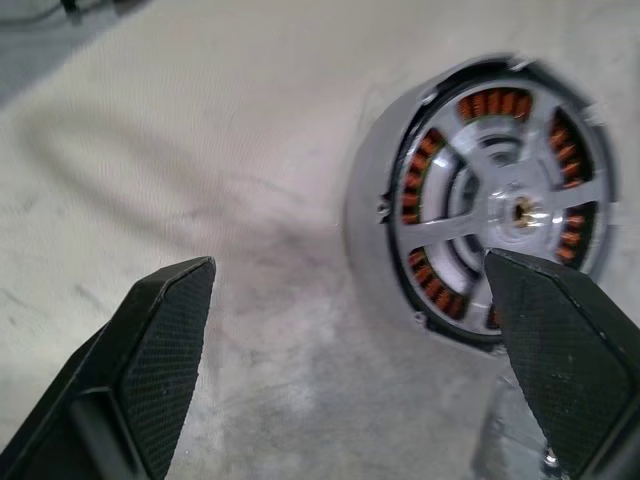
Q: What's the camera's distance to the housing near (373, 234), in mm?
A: Looks like 130mm.
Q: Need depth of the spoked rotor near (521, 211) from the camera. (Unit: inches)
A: The spoked rotor near (521, 211) sits about 5.3in away.
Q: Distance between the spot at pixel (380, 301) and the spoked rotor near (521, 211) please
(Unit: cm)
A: It comes to 5.7cm.
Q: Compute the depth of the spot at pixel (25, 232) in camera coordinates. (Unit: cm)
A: I'd say 10.4cm.
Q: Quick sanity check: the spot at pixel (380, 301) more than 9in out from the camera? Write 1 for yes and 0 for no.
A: 0
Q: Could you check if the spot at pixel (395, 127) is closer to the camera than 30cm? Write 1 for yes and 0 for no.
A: 1
